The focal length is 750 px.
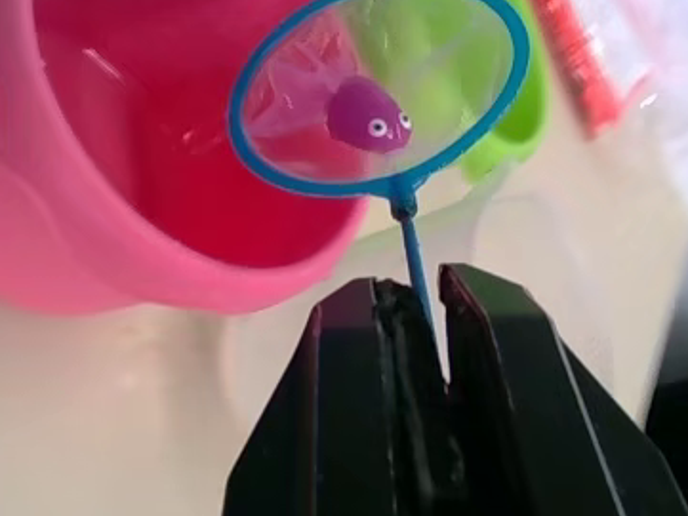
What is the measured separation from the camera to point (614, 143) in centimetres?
60.2

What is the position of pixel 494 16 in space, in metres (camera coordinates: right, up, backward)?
(0.036, 0.058, -0.177)

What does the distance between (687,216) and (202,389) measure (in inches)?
23.05

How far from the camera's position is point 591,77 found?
0.568 meters

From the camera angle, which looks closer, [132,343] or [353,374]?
[353,374]

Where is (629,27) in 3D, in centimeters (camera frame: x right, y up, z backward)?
(24.6, 19.9, -62.9)

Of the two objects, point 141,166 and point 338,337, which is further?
point 141,166

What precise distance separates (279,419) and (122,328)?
18.1 cm

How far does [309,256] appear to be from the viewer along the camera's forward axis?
196 mm

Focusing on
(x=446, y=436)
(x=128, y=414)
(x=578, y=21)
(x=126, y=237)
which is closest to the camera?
(x=446, y=436)

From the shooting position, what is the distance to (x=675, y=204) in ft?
2.222

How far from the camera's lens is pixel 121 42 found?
0.235m

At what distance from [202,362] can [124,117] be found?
0.281ft

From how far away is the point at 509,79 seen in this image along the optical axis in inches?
6.72

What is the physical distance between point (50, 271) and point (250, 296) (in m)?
0.050

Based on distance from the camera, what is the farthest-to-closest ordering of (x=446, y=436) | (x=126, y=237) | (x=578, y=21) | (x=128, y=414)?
(x=578, y=21), (x=128, y=414), (x=126, y=237), (x=446, y=436)

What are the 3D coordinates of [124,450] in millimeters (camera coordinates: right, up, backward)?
(-66, -58, -229)

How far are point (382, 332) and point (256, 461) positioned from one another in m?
0.019

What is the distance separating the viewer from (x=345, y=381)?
0.225 feet

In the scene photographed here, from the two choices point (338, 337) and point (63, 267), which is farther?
point (63, 267)

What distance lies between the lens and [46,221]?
0.539ft

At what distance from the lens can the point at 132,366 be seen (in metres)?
0.237

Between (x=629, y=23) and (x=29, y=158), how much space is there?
598 millimetres
